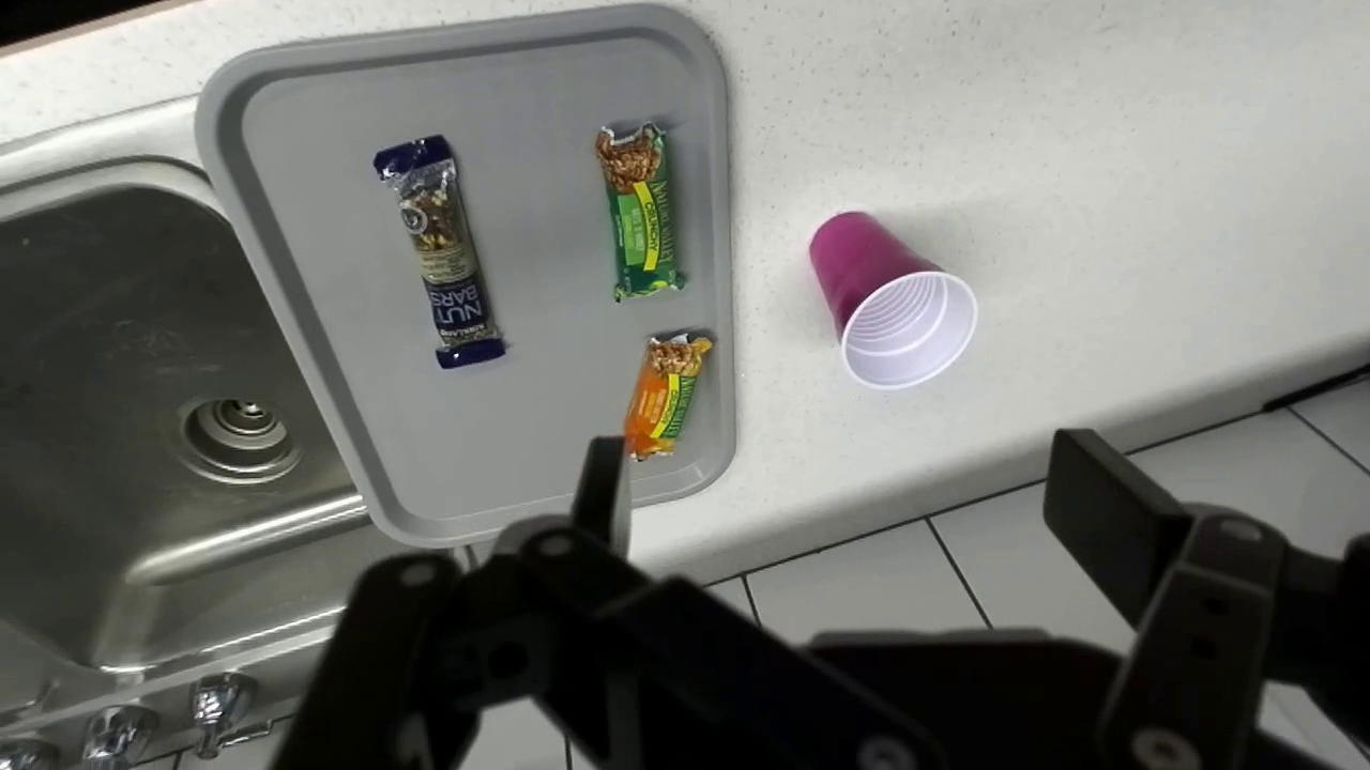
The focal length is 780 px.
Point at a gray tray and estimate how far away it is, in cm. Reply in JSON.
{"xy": [463, 440], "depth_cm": 62.2}
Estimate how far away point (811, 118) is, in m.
0.523
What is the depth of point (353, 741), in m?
0.078
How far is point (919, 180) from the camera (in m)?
0.570
